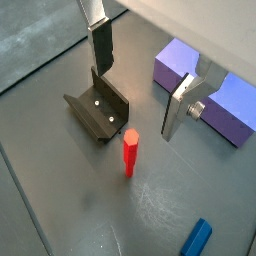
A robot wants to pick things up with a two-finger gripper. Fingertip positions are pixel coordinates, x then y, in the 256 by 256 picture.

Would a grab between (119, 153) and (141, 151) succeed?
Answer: Yes

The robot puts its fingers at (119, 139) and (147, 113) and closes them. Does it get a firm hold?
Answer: No

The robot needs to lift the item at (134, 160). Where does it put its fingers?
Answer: [[116, 149], [144, 152]]

